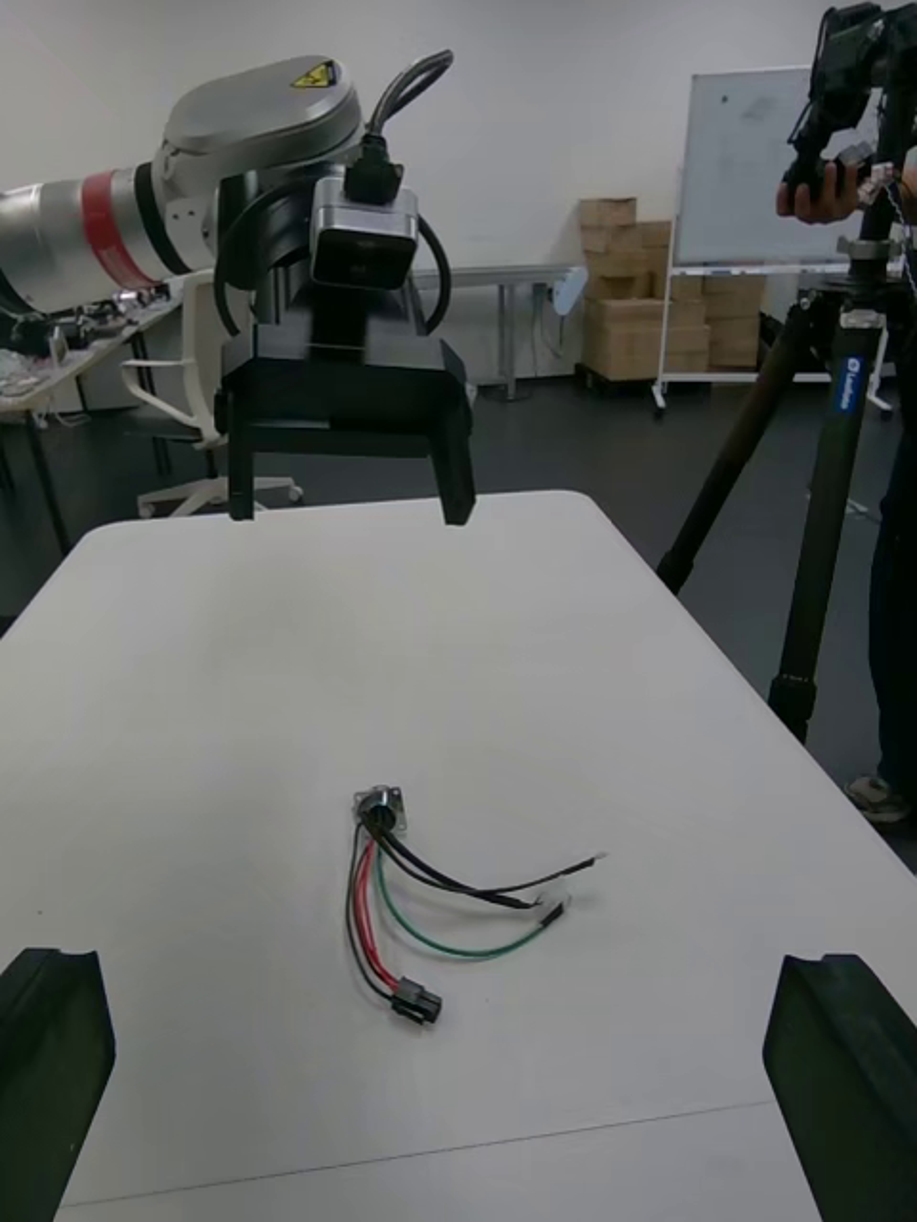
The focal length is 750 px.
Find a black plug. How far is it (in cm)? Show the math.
Location: (409, 999)
Edge pixels: (393, 991), (438, 1013)
Size in the image = sqrt((438 - 393)^2 + (1013 - 991)^2) = 50 px
Real size ≈ 2.6 cm
Depth = focal length * real size / size in the image = 750 * 2.6 / 50 = 39.0 cm
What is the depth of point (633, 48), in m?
4.515
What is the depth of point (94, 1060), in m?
0.095
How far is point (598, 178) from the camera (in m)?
4.808
